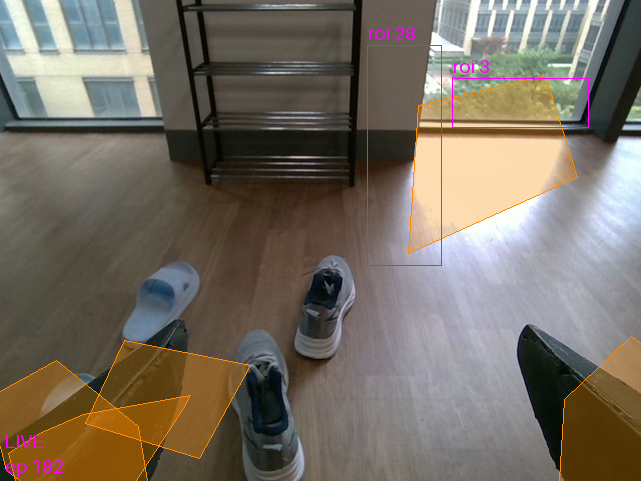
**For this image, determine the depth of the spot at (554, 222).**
1.13 m, roughly.

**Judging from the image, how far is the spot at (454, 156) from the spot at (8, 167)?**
Roughly 1.63 m in a straight line.

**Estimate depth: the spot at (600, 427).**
Roughly 0.07 m.

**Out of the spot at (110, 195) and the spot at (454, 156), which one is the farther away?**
The spot at (454, 156) is more distant.

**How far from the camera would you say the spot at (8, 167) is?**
That's 1.40 m.

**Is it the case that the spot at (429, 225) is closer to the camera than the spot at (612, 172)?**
Yep.

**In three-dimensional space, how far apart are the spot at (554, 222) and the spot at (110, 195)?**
Roughly 1.33 m.

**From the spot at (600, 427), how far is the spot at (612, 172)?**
About 1.68 m, straight-line.

